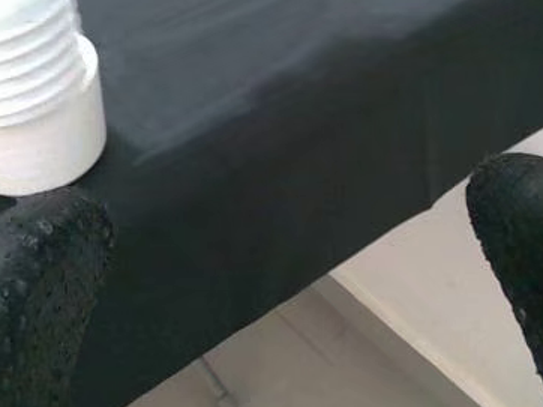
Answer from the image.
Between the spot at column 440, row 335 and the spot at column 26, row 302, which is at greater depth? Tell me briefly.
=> I think the spot at column 440, row 335.
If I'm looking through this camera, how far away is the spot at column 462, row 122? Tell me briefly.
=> It's roughly 33.1 cm from the lens.
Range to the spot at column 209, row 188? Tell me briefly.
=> Approximately 24.5 cm.
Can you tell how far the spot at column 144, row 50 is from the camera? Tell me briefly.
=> 26.2 cm, roughly.
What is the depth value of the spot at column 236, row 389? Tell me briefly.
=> Approximately 84.9 cm.
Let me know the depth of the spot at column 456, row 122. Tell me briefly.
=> 32.8 cm from the camera.
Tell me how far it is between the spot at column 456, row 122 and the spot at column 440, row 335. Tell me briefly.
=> That's roughly 52.1 cm.
